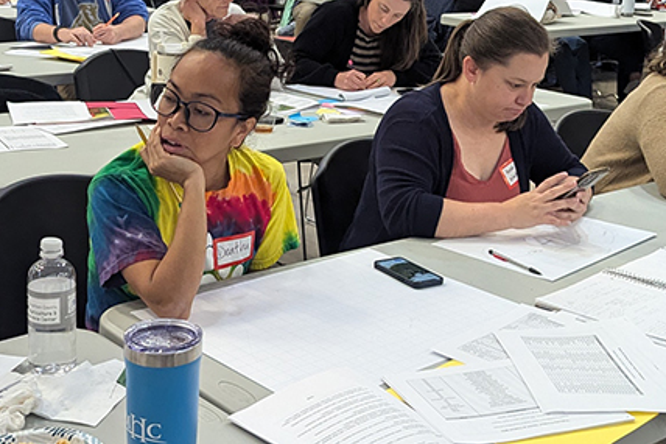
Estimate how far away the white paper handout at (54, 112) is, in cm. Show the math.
Edge pixels: (8, 113), (89, 111)
True size ≈ 24.8 cm
Size in the image = √((89 − 8)² + (113 − 111)²) = 81 px
Focal length ≈ 1020 px
Depth = focal length × true size ÷ size in the image = 1020 × 24.8 ÷ 81 = 312.3 cm
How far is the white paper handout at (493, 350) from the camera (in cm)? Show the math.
Edge pixels: (436, 352), (586, 321)
True size ≈ 24.3 cm
Size in the image = √((586 − 436)² + (352 − 321)²) = 153 px
Depth = focal length × true size ÷ size in the image = 1020 × 24.3 ÷ 153 = 162.0 cm
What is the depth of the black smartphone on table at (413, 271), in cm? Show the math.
Edge pixels: (379, 259), (435, 286)
True size ≈ 11.5 cm
Size in the image = √((435 − 379)² + (286 − 259)²) = 62 px
Depth = focal length × true size ÷ size in the image = 1020 × 11.5 ÷ 62 = 189.2 cm
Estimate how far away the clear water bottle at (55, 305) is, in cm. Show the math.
Edge pixels: (52, 236), (52, 374)
True size ≈ 19.8 cm
Size in the image = 374 − 236 = 138 px
Depth = focal length × true size ÷ size in the image = 1020 × 19.8 ÷ 138 = 146.3 cm
